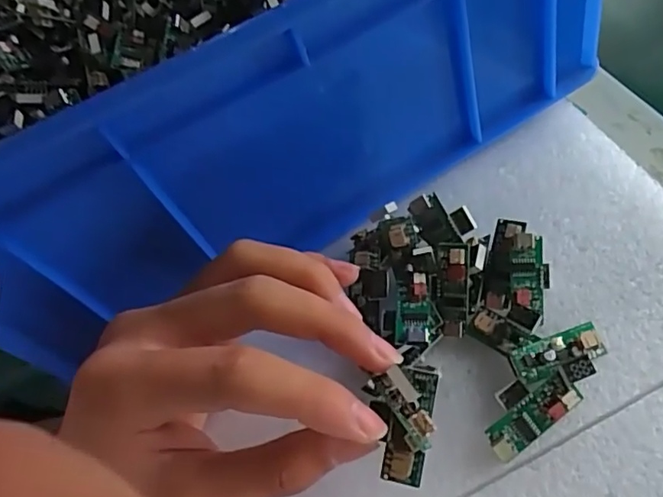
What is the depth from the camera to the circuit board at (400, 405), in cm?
18.3
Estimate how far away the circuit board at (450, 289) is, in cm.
24.4
